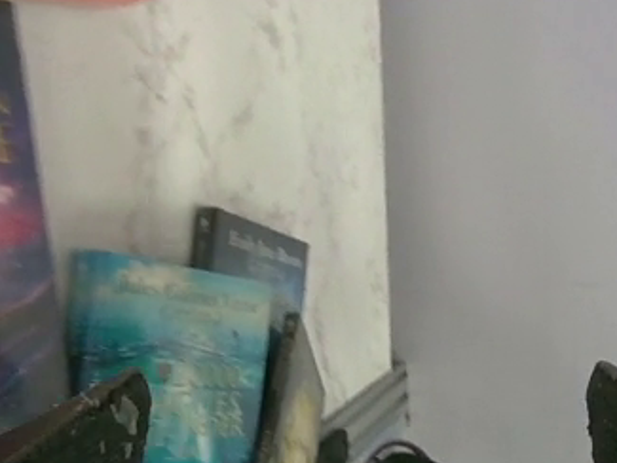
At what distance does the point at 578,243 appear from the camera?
844 mm

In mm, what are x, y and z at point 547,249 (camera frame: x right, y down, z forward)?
(283, 21, 861)

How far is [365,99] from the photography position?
0.846 metres

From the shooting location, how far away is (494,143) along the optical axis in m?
0.875

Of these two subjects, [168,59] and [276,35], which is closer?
[168,59]

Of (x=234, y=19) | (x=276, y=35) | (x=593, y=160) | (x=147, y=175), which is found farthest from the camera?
(x=593, y=160)

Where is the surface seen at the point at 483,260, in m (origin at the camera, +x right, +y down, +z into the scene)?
(0.215, 0.036, 0.899)

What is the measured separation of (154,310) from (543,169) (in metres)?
0.547

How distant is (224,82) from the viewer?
0.597m

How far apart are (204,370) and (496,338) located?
1.669 ft

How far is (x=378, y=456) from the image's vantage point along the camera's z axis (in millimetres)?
884

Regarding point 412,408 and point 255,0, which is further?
point 412,408

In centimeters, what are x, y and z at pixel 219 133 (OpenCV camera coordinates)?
(-6.8, -7.5, 59.1)

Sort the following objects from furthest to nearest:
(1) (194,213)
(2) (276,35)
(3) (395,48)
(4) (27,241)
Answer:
(3) (395,48) > (2) (276,35) > (1) (194,213) > (4) (27,241)

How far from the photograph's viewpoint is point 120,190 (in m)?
0.490

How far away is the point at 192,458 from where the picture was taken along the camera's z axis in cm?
48.5

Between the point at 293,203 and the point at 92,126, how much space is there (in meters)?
0.259

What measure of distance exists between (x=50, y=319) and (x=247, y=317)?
0.155m

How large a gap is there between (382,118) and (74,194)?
51.2cm

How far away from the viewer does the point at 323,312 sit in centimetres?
75.4

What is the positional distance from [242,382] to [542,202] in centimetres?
48.2

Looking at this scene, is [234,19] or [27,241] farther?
[234,19]

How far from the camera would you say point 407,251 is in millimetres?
941
